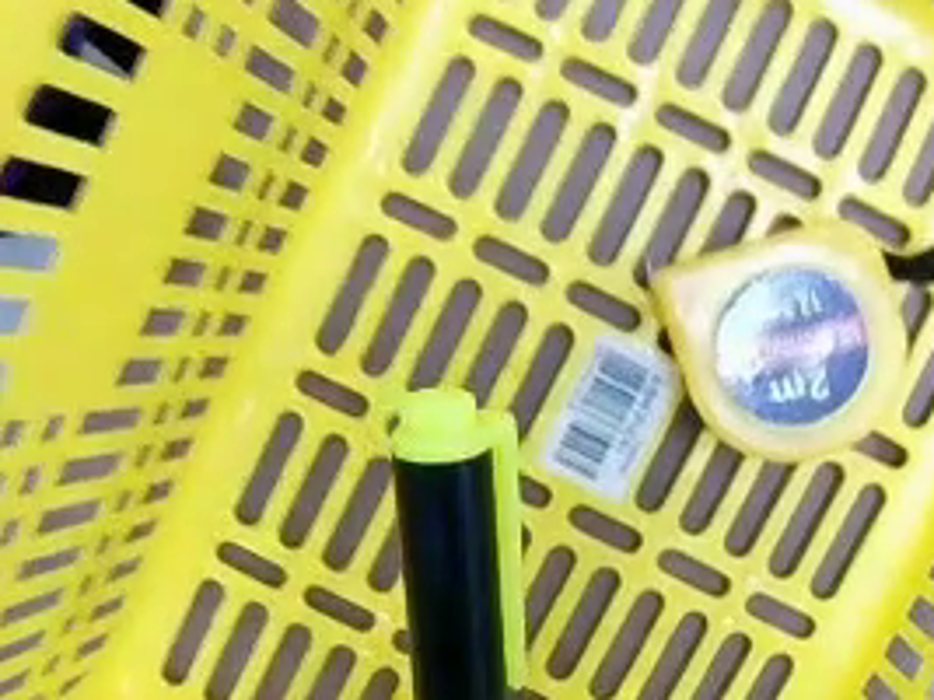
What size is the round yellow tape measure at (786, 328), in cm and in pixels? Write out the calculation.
Actual size ~ 5.6 cm
Edges: (760, 239), (824, 454)
Apparent size = sqrt((824 - 760)**2 + (454 - 239)**2) = 224 px
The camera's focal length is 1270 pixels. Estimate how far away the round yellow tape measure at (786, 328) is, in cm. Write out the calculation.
Depth = focal length * actual size / apparent size = 1270 * 5.6 / 224 = 31.8 cm
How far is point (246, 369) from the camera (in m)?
0.339
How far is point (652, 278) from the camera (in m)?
0.309
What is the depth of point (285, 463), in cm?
34.7
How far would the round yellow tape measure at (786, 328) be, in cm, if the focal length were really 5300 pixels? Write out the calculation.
Depth = focal length * actual size / apparent size = 5300 * 5.6 / 224 = 132.5 cm
